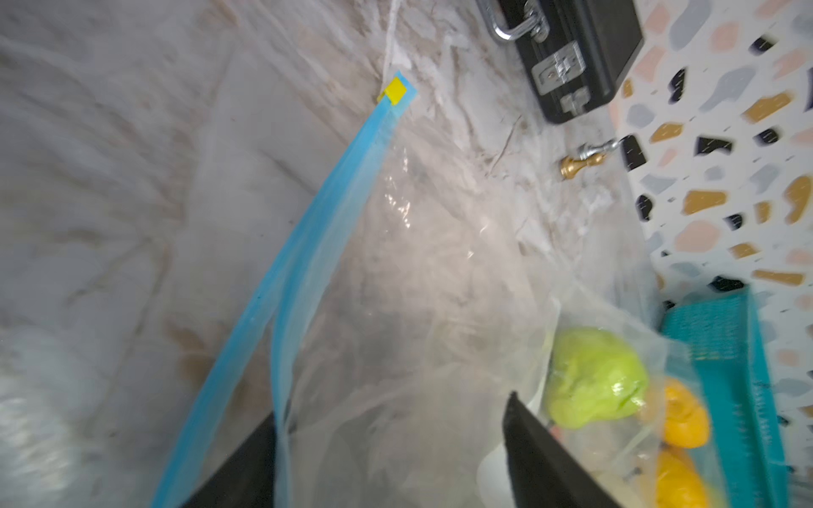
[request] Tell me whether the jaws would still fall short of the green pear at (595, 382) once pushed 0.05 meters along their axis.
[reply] yes
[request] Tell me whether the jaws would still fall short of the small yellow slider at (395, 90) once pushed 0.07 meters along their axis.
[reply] yes
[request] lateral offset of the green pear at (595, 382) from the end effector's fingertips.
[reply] 153 millimeters to the right or so.
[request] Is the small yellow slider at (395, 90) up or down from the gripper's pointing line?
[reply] Shift up.
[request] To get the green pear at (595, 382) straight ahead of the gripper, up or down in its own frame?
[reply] It's down.
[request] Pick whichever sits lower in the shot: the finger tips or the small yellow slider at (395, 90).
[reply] The finger tips are lower in the shot.
